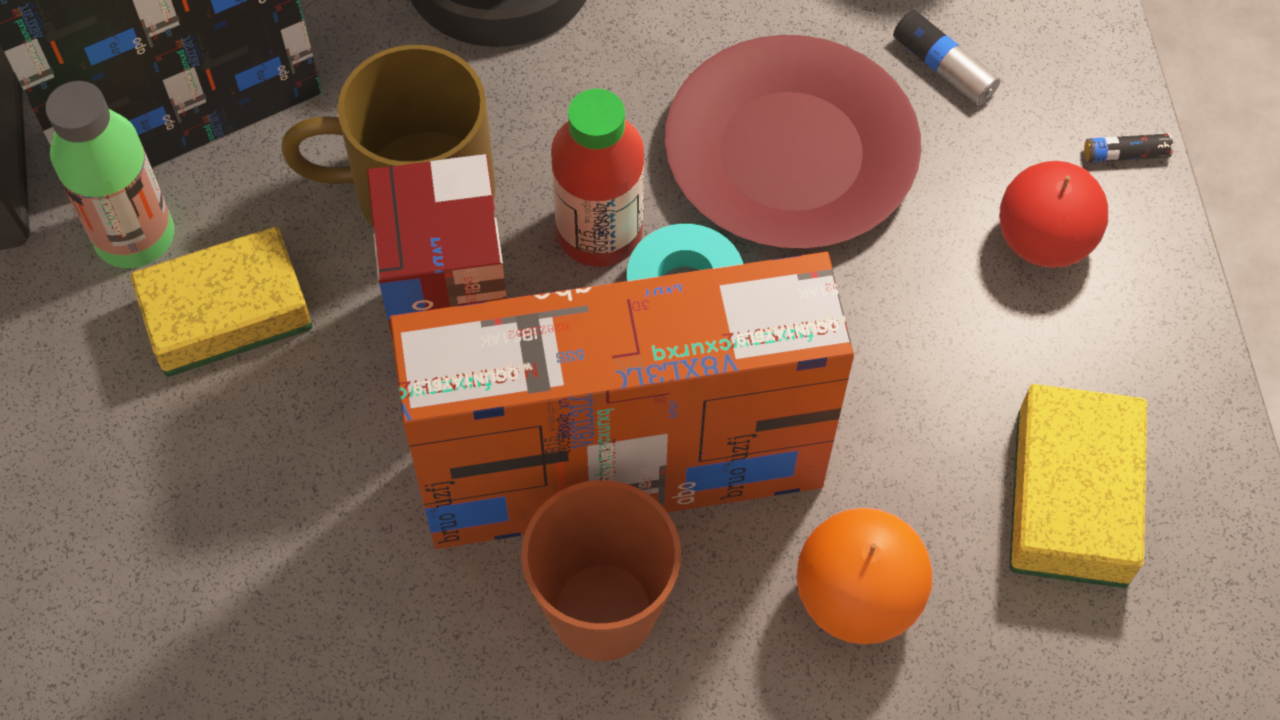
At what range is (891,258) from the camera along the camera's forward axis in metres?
1.072

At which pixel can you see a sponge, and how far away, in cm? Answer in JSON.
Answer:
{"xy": [1079, 486], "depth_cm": 96.8}

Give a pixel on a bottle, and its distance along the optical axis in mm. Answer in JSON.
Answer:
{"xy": [598, 180], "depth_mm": 992}

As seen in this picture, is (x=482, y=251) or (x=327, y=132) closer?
(x=482, y=251)

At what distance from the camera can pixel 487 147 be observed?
40.93 inches

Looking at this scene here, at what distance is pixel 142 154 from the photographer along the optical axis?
1.007m

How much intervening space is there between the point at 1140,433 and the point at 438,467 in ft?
1.228

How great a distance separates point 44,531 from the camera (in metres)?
0.990

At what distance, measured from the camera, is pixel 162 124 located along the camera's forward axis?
1069 mm

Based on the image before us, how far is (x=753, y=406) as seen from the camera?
89.6 centimetres

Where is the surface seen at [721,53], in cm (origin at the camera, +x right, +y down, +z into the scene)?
(4.9, -18.5, 111.7)

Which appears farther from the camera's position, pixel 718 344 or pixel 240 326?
pixel 240 326

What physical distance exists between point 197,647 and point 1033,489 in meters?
0.444

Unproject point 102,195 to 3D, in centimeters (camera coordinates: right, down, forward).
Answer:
(-29.0, -8.9, 99.7)

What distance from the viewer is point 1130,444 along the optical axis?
38.56 inches

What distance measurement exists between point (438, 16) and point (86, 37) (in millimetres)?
228

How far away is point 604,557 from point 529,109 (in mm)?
298

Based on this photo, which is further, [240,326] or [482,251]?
[240,326]

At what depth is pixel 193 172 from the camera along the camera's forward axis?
3.595ft
